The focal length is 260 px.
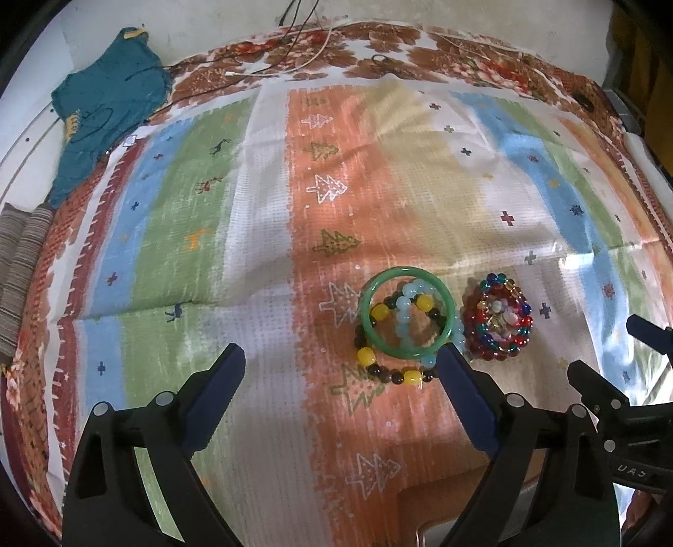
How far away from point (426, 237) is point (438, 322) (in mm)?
80

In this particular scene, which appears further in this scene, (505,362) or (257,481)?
(505,362)

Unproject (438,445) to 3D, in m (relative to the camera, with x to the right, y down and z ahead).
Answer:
(0.073, 0.127, 0.155)

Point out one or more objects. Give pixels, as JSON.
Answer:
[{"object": "brown floral sheet", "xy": [378, 38]}]

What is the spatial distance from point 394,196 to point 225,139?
0.838 ft

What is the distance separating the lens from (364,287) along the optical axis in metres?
0.207

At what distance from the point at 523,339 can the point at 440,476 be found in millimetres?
133

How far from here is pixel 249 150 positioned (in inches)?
11.47

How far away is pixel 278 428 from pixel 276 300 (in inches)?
3.87

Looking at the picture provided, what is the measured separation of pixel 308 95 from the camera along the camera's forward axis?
0.354m

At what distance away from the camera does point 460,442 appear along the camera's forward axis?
154 millimetres

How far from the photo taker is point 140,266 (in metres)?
0.223

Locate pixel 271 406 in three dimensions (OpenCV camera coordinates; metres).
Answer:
(-0.050, 0.094, 0.167)

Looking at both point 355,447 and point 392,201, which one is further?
point 392,201

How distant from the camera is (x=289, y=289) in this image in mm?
201

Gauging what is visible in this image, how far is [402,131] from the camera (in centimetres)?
30.3

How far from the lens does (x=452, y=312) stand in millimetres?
193

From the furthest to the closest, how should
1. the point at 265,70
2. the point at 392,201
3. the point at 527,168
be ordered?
the point at 265,70 > the point at 527,168 > the point at 392,201
